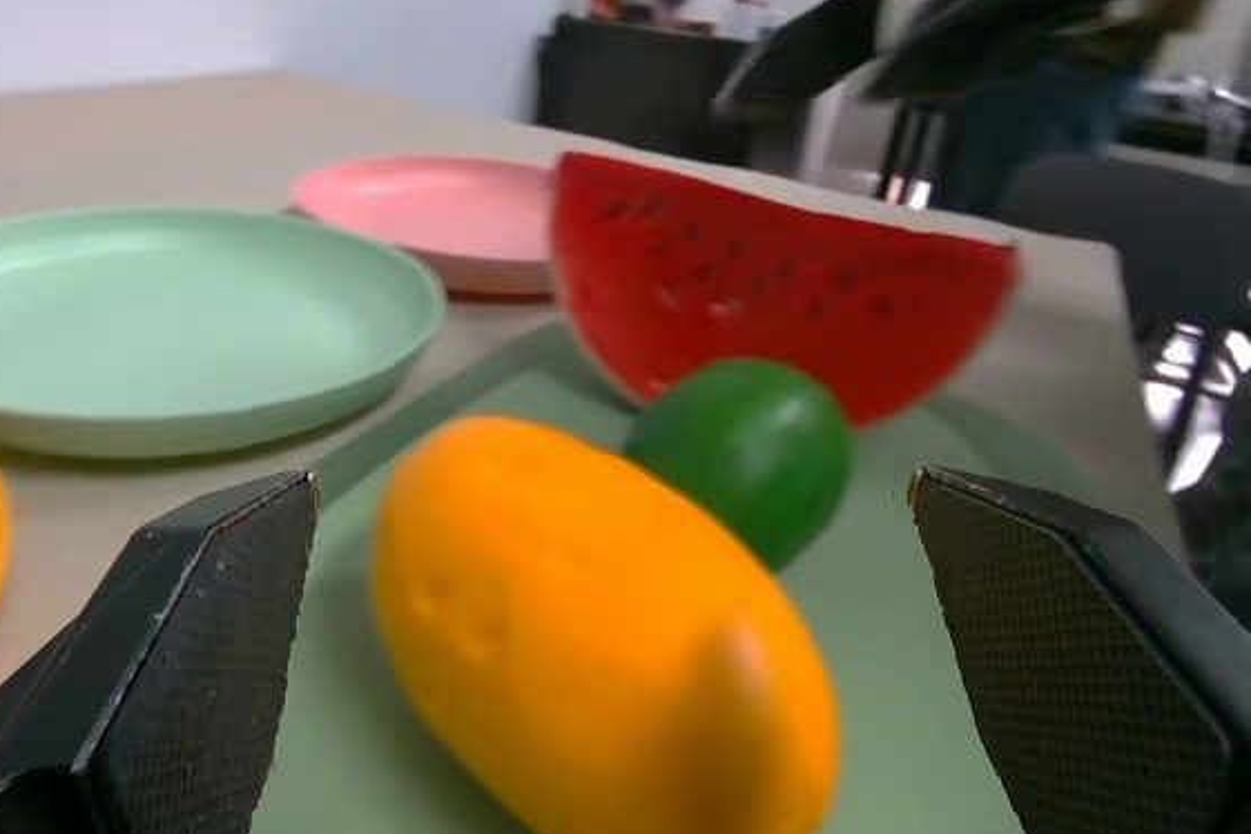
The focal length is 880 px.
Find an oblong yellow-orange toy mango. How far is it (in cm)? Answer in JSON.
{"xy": [598, 652], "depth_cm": 12.4}
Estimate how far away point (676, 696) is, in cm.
11.8
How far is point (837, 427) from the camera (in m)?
0.207
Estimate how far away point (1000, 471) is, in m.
0.278
